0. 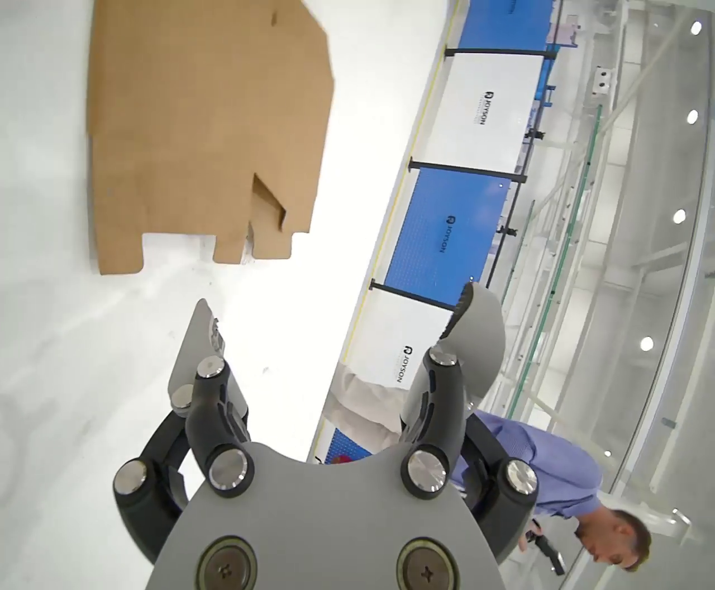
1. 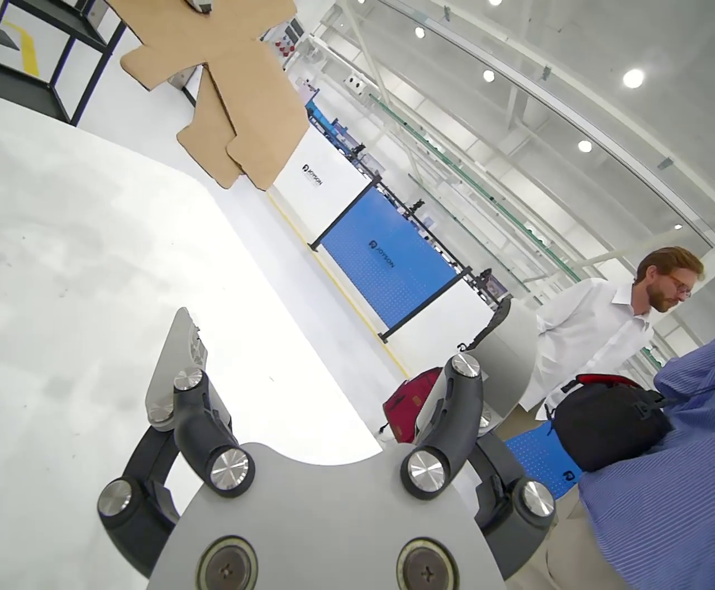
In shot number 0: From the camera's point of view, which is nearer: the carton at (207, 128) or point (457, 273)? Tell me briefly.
The carton at (207, 128), by the look of it.

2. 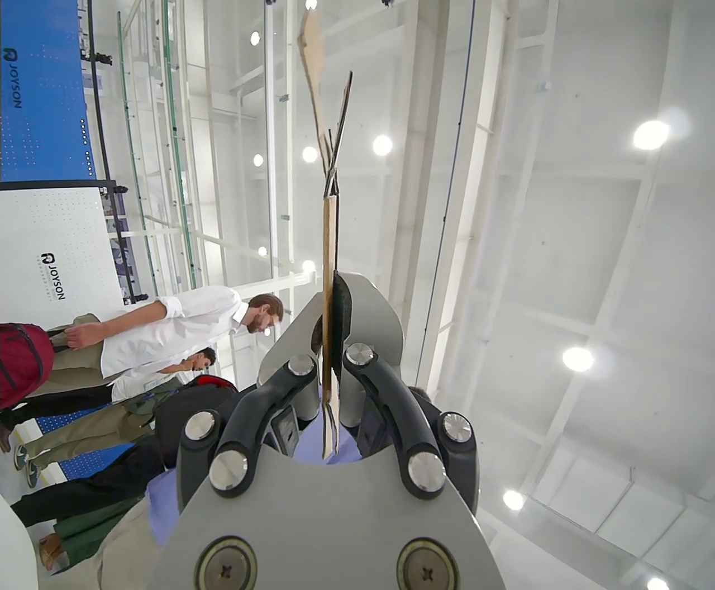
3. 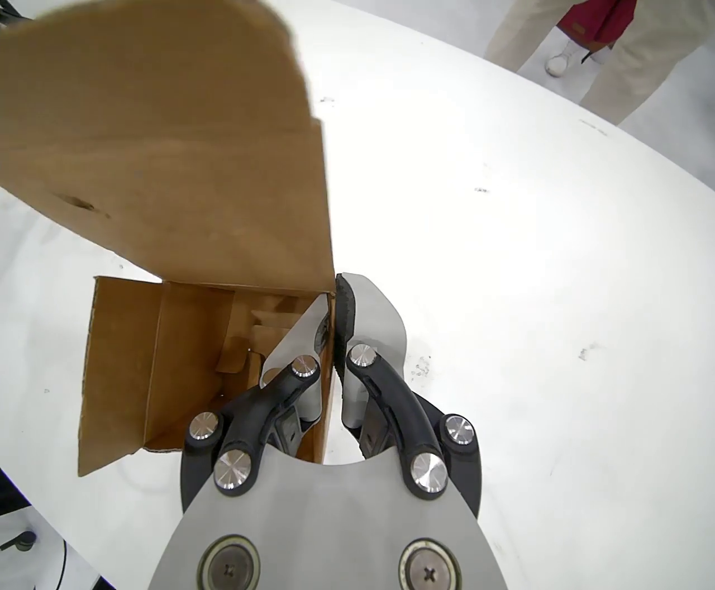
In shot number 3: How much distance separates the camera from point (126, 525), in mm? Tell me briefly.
193 mm.

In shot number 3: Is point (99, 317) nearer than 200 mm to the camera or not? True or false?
True

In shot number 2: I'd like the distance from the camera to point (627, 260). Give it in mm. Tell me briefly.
About 2452 mm from the camera.

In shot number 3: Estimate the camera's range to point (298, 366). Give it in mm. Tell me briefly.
I'd estimate 86 mm.

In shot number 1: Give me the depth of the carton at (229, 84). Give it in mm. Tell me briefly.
About 197 mm from the camera.

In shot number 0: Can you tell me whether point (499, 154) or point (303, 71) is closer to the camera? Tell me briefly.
Should be point (303, 71).

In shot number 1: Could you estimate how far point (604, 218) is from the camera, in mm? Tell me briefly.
It's about 3214 mm away.

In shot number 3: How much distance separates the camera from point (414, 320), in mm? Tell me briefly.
Its depth is about 216 mm.

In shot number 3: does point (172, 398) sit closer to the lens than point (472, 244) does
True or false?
True

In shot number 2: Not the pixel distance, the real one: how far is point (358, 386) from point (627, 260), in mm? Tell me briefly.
Roughly 3756 mm in a straight line.

